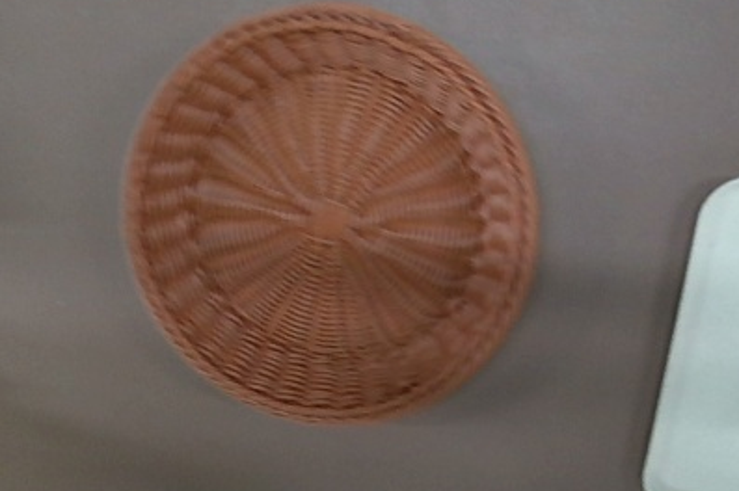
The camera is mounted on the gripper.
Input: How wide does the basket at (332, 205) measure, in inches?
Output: 11.4 inches, roughly.
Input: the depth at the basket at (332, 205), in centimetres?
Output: Roughly 54.1 centimetres from the viewpoint.
